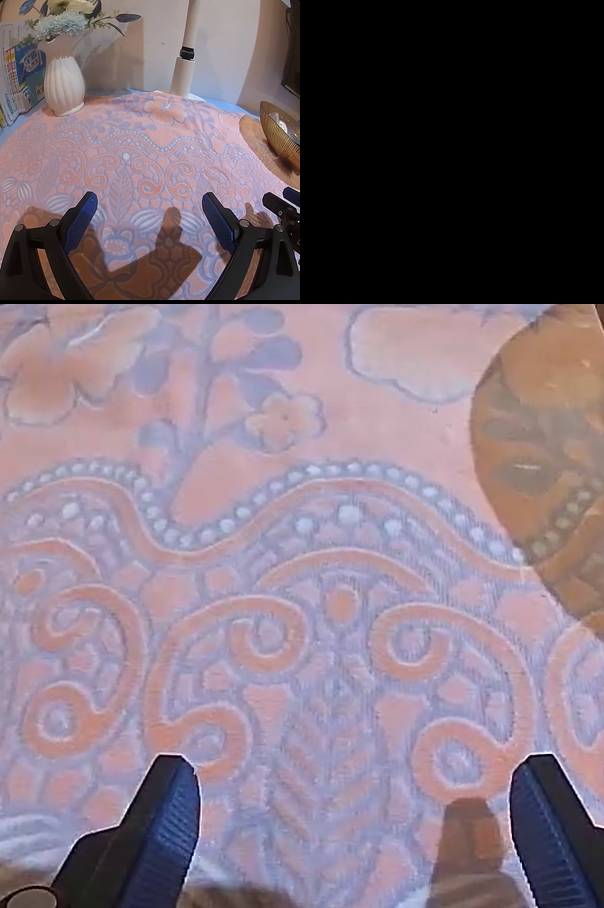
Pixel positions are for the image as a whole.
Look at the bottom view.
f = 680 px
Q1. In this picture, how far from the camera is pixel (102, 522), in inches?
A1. 8.4

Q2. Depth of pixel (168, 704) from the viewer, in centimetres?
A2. 16.3

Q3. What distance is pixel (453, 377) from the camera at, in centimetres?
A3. 24.7

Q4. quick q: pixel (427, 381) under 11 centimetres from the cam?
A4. no

